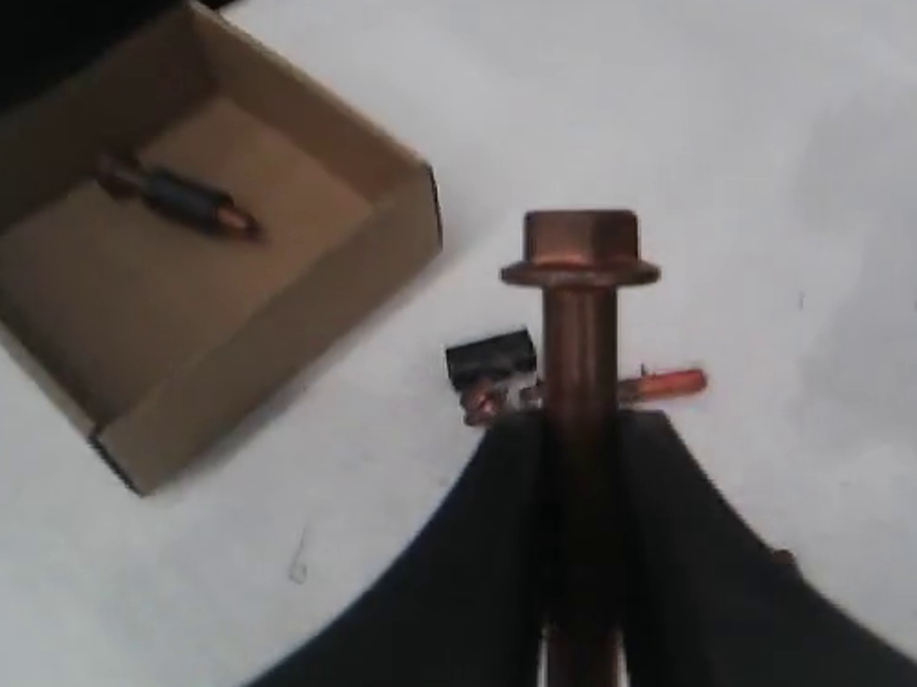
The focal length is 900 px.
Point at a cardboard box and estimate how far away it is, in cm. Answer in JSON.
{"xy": [412, 221], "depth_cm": 31.8}
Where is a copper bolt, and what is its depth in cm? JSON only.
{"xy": [579, 309], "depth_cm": 10.7}
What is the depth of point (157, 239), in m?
0.345
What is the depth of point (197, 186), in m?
0.342
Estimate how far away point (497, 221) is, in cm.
35.3
